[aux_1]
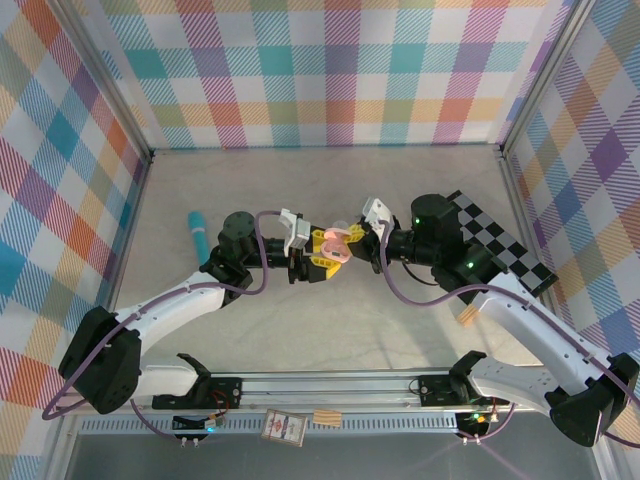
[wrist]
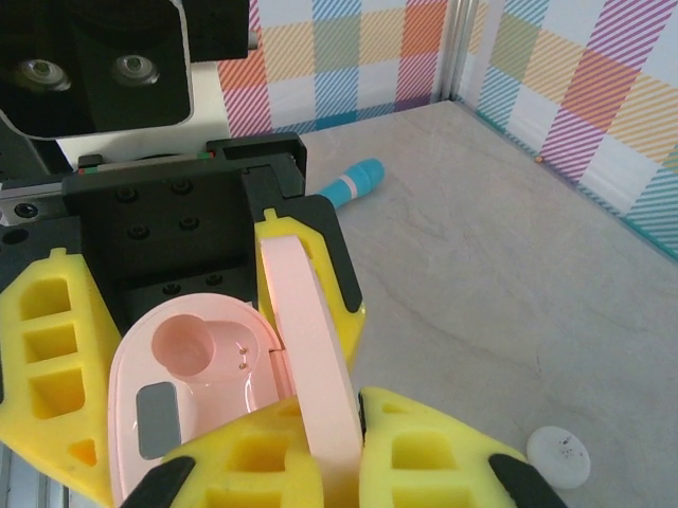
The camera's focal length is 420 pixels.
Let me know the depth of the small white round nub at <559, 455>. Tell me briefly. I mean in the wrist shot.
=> The small white round nub at <559, 455> sits about 13.7 in away.
